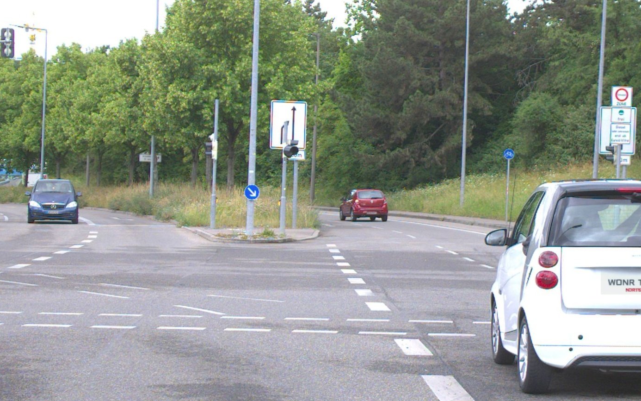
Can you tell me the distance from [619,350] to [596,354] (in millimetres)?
160

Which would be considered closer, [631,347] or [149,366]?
[631,347]

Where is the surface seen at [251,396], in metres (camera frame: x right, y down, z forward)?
(-0.49, 1.38, 11.27)

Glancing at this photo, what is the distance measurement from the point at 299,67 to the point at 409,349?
48169 millimetres

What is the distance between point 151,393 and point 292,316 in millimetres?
7182

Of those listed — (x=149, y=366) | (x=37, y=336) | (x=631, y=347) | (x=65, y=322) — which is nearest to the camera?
(x=631, y=347)

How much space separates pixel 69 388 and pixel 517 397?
3219 millimetres

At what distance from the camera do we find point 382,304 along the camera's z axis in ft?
67.5

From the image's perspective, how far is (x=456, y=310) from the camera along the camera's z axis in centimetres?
1949

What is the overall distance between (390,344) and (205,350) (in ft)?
6.61

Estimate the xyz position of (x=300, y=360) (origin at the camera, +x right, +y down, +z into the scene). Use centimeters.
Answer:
(-17, 135, 1351)

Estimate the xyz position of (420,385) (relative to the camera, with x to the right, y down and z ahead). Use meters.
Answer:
(0.75, 1.39, 11.96)

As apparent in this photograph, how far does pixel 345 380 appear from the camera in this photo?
40.0 feet

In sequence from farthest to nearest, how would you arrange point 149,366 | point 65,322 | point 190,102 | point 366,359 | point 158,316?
point 190,102
point 158,316
point 65,322
point 366,359
point 149,366

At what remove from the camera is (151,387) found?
11.5 meters

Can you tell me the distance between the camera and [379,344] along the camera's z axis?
50.0 feet

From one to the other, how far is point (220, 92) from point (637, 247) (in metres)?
50.3

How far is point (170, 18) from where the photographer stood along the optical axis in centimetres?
7274

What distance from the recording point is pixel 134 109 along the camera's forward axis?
78.8 meters

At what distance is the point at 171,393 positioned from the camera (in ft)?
36.8

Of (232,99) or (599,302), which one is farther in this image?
(232,99)

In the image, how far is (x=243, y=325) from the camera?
16.8 metres

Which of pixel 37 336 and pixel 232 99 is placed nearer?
pixel 37 336
